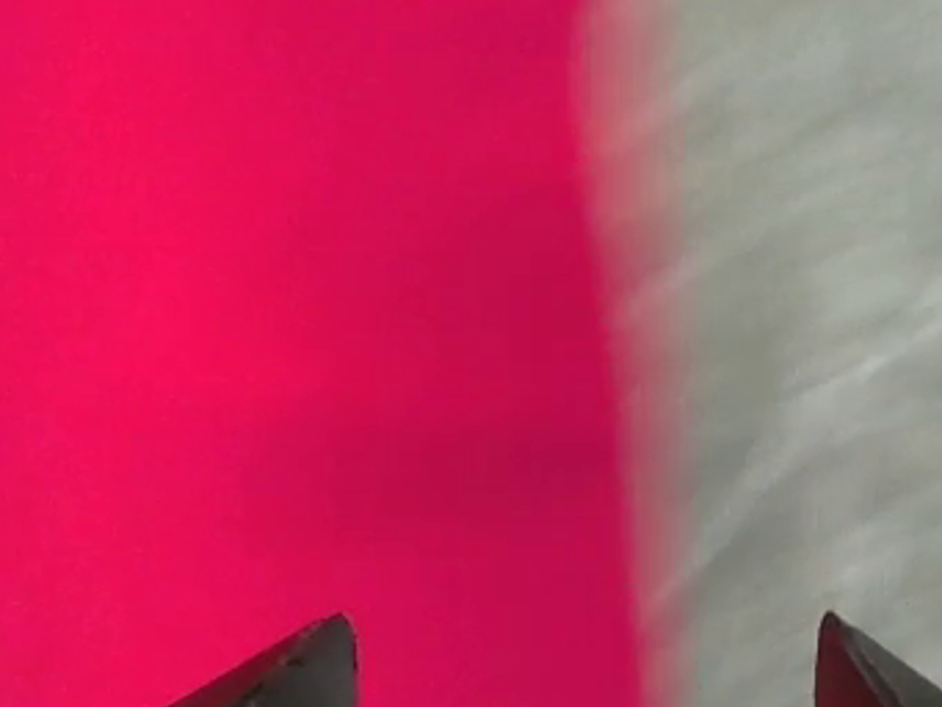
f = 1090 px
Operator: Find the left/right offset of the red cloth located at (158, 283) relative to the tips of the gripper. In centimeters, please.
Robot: Left 8.5 cm.
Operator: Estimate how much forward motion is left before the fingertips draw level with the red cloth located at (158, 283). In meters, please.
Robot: About 0.086 m.
